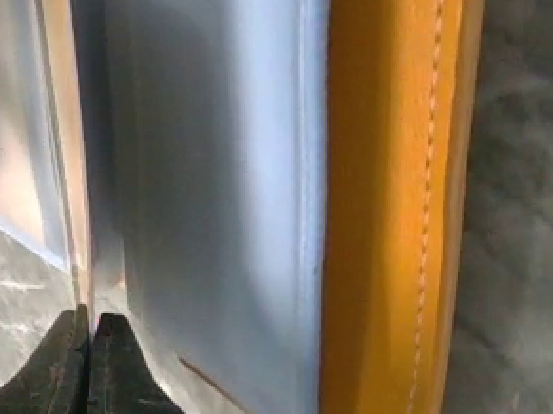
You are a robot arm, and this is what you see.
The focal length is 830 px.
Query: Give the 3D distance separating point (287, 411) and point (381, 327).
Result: About 24 mm, straight-line.
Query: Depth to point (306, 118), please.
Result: It's 112 mm away.
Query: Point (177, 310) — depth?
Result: It's roughly 155 mm from the lens.
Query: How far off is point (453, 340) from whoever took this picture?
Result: I'd estimate 126 mm.
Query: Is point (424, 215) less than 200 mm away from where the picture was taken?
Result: yes
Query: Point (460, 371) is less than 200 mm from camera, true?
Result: yes
